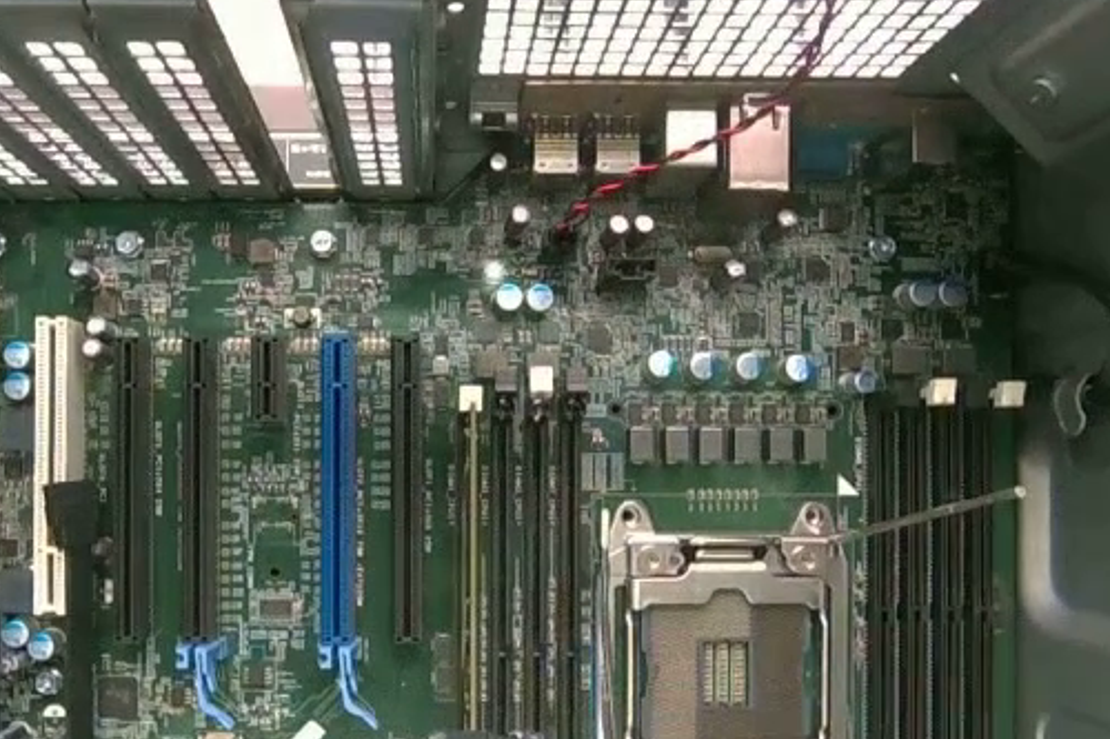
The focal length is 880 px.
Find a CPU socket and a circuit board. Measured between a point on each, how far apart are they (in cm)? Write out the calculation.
CPU socket: pixel (724, 651), depth ~ 26.0 cm
Circuit board: pixel (449, 564), depth ~ 26.2 cm
Gap in the image plane ~ 8.6 cm
Depth gap = 26.2 - 26.0 = 0.2 cm
Straight-line distance = sqrt(gap in the image plane**2 + depth gap**2) = sqrt(8.6**2 + 0.2**2) = 8.6 cm
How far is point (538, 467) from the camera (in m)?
0.261
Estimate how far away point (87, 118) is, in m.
0.205
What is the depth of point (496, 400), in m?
0.250
